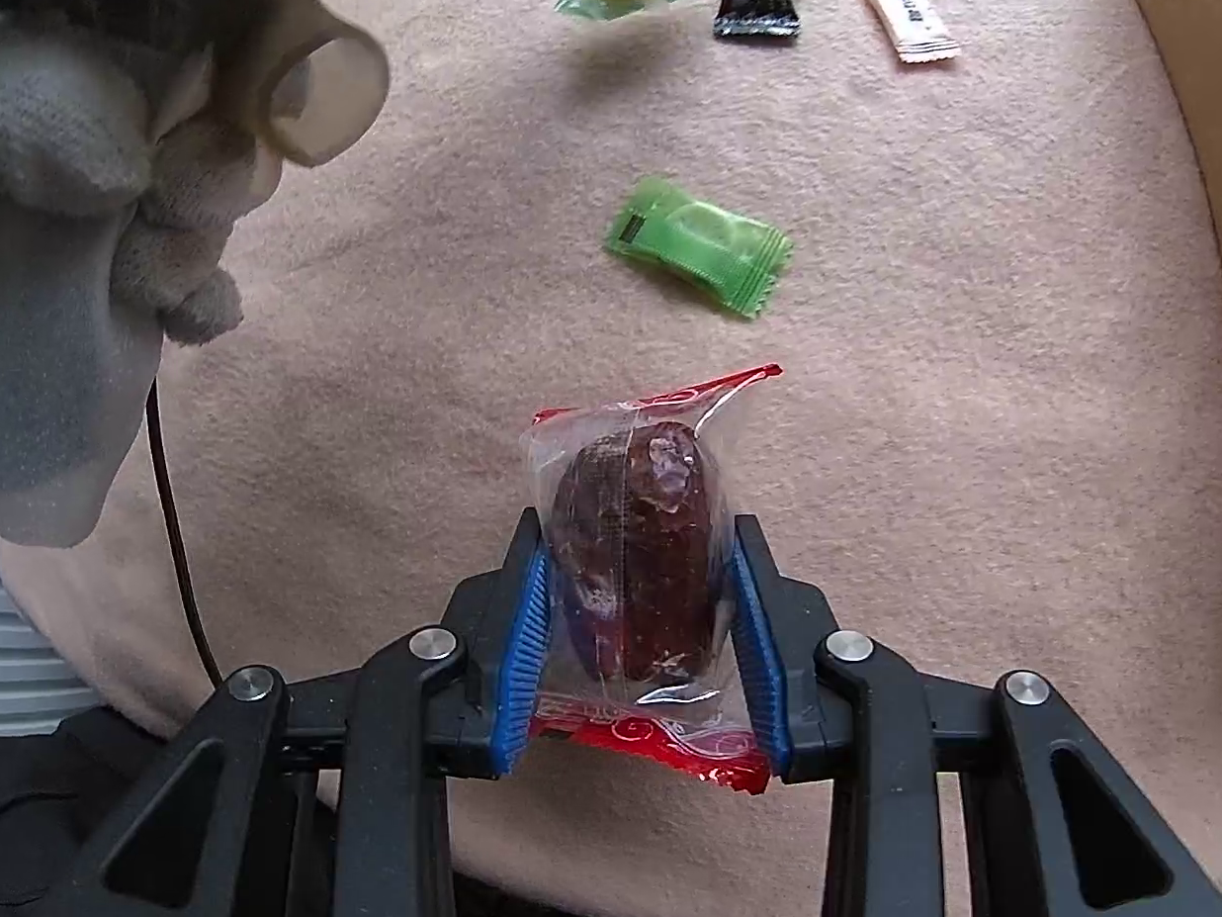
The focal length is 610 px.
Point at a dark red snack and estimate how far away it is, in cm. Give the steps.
Pixel: (631, 506)
Opposite edges: (554, 554), (710, 551)
Span in pixels = √((710 − 554)² + (554 − 551)²) = 156 px
Real span ≈ 2.7 cm
Distance from the camera = focal length × real span / span in pixels = 610 × 2.7 / 156 = 10.6 cm
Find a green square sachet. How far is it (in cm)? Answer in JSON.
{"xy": [736, 256], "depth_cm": 16.0}
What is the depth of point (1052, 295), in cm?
13.9
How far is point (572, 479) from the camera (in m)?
0.10
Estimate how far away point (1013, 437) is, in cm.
13.3
